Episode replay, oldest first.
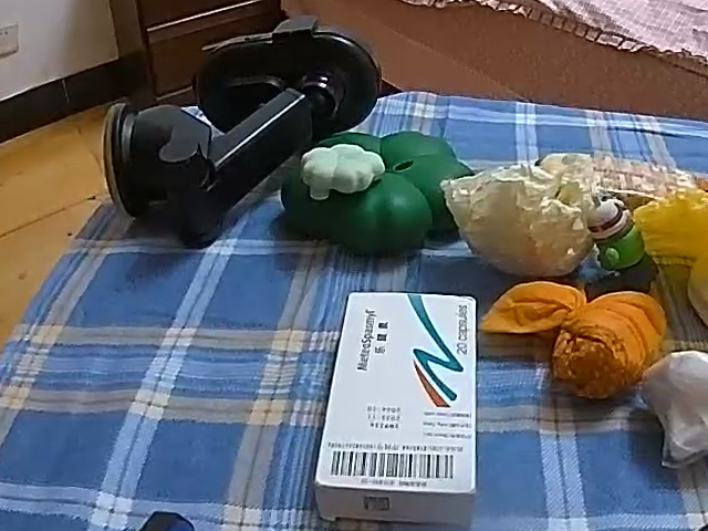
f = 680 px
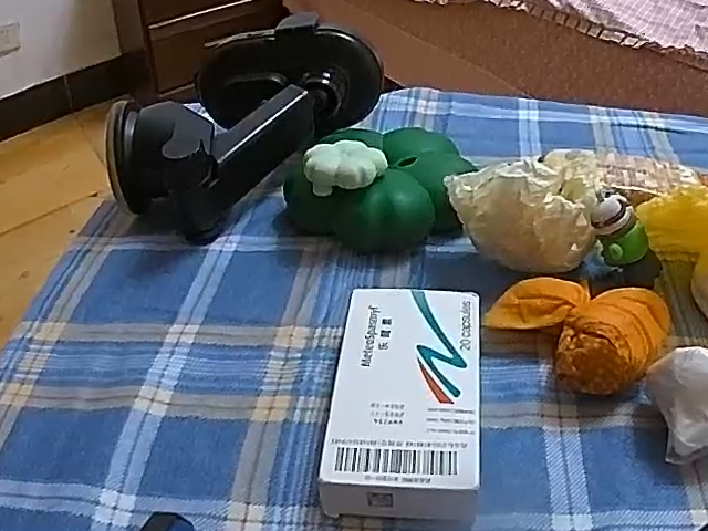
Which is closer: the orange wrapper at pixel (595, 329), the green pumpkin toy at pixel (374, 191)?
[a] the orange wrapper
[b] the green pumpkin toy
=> [a] the orange wrapper
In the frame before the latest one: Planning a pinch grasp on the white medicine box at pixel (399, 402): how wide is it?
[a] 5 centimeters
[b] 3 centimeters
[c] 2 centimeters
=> [a] 5 centimeters
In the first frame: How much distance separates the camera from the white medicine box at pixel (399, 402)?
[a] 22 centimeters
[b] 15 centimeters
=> [a] 22 centimeters
